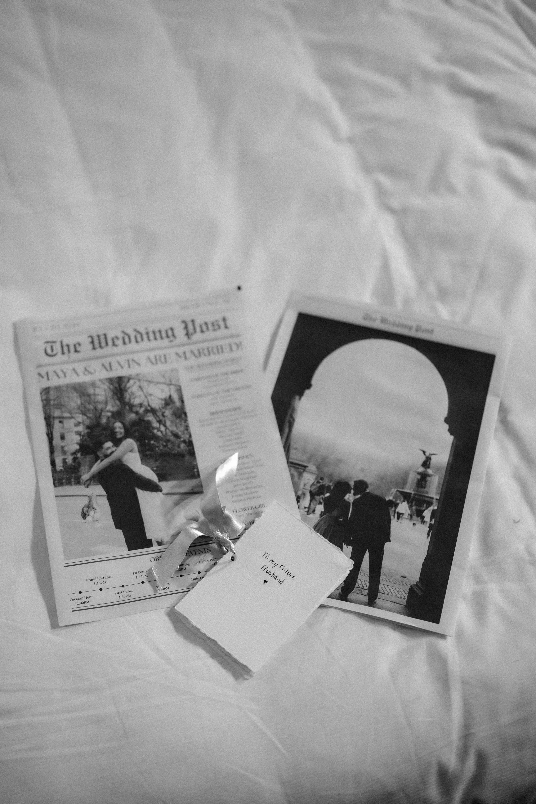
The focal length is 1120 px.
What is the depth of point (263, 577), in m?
0.991
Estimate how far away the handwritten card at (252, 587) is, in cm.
99.5
